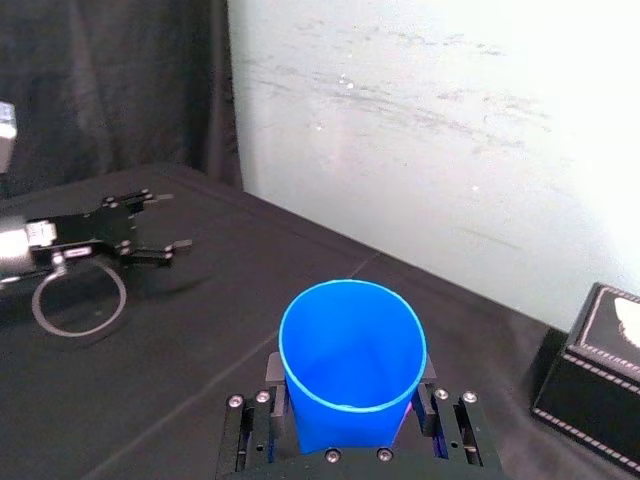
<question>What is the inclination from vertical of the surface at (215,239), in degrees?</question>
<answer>90</answer>
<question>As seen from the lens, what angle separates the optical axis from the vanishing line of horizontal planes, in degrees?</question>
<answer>31</answer>
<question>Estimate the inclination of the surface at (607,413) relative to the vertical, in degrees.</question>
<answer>0</answer>
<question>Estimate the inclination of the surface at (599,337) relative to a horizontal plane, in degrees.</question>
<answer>1</answer>
